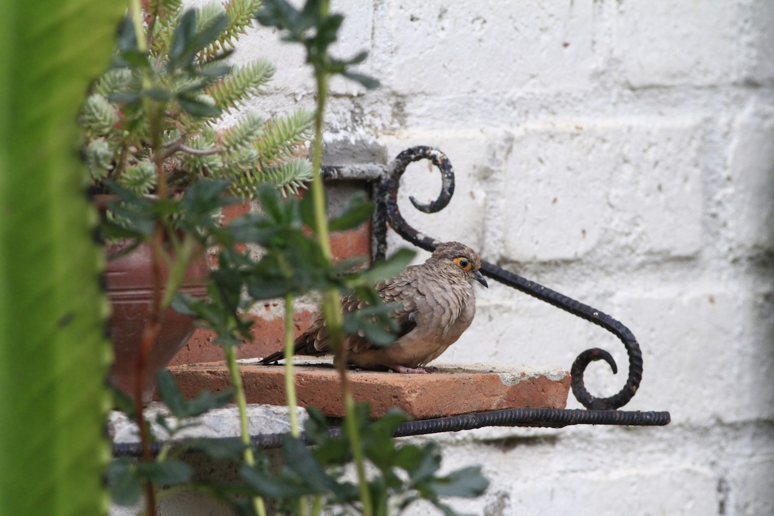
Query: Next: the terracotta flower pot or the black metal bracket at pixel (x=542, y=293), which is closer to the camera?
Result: the terracotta flower pot
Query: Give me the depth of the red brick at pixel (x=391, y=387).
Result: roughly 31.3 in
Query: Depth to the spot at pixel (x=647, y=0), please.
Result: roughly 44.3 in
